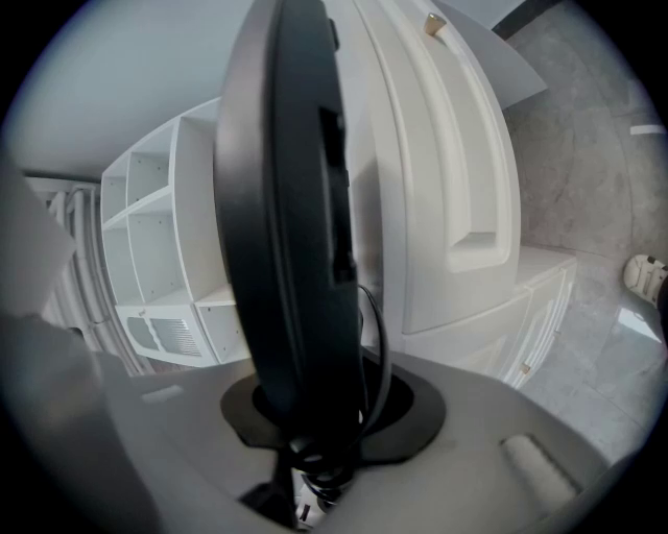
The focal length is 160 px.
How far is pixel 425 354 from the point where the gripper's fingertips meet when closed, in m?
0.088

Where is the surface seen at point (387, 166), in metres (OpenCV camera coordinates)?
(0.032, -0.062, 0.085)

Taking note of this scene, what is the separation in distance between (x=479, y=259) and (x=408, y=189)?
0.278 ft

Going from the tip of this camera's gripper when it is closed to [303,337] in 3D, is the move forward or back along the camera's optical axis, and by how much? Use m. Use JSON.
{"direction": "back", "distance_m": 0.057}

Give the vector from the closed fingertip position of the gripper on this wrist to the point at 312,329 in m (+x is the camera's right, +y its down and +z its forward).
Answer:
(-0.001, -0.033, -0.057)

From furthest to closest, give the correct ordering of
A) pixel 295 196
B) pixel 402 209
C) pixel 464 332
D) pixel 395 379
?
pixel 464 332 → pixel 402 209 → pixel 395 379 → pixel 295 196

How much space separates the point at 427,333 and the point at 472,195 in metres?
0.113

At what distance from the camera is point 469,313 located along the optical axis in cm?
11.1

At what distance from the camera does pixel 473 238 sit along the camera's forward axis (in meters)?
0.098

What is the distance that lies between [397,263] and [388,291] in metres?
0.019

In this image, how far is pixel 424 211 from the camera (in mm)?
91

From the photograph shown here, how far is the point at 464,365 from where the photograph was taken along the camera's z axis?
13.4 centimetres

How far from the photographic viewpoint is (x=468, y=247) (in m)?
0.099

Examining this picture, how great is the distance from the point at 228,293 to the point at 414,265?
606 mm

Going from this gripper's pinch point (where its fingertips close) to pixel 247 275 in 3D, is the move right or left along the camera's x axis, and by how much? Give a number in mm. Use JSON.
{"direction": "left", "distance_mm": 19}

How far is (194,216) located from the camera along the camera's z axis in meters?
0.449

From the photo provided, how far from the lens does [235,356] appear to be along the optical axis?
0.524m

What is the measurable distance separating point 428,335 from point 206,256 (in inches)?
27.96

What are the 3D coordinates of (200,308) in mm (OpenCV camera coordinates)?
(-459, 141, 436)

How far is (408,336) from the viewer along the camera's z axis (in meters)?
0.109

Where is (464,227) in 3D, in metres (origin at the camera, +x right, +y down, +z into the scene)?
(0.096, -0.029, 0.096)

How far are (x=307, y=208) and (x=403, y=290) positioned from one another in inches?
3.35

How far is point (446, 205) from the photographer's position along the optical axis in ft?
0.300

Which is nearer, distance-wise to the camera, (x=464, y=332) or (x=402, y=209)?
(x=402, y=209)

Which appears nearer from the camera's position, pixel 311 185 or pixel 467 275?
pixel 311 185

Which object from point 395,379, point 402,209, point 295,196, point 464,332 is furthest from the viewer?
point 464,332

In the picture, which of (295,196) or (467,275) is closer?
(295,196)
